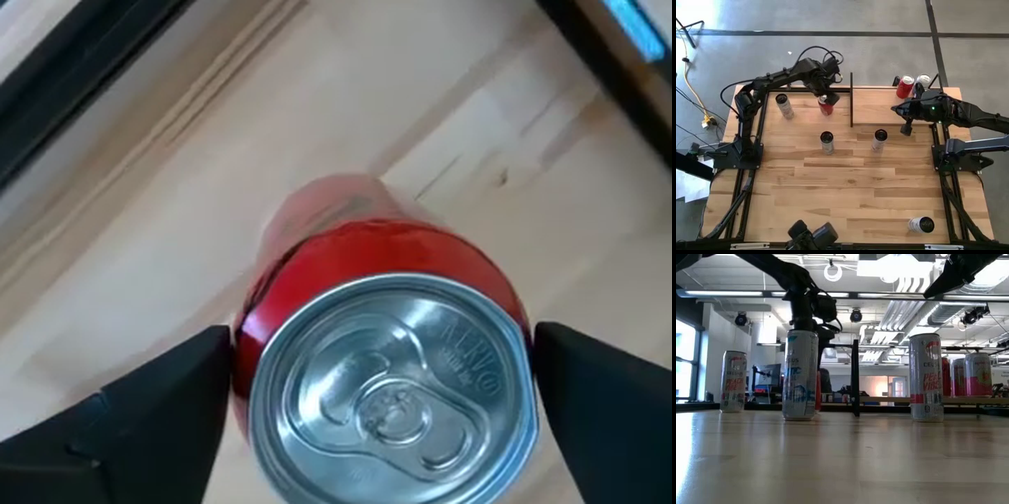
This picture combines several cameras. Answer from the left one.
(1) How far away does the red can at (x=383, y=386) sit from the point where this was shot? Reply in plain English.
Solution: The distance from the camera to the red can at (x=383, y=386) is 9.8 cm.
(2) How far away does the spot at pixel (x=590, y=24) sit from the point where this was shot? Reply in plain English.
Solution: The distance from the camera to the spot at pixel (x=590, y=24) is 20.1 cm.
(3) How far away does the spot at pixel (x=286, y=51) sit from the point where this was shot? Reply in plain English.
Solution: The distance from the camera to the spot at pixel (x=286, y=51) is 19.9 cm.
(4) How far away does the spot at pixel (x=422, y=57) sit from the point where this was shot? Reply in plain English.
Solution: The distance from the camera to the spot at pixel (x=422, y=57) is 20.2 cm.
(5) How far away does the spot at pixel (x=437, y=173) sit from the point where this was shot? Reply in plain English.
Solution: The distance from the camera to the spot at pixel (x=437, y=173) is 20.9 cm.
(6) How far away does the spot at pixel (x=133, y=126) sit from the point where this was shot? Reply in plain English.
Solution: The distance from the camera to the spot at pixel (x=133, y=126) is 20.1 cm.
